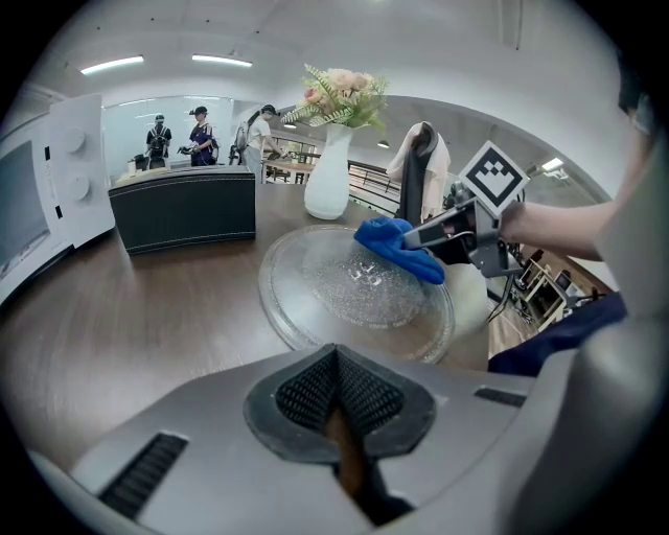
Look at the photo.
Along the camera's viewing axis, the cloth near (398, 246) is 8.7 inches out.
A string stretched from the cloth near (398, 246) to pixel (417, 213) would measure 19.4 inches.
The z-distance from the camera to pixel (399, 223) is 9.6 inches.
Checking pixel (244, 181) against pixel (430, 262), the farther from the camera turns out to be pixel (430, 262).
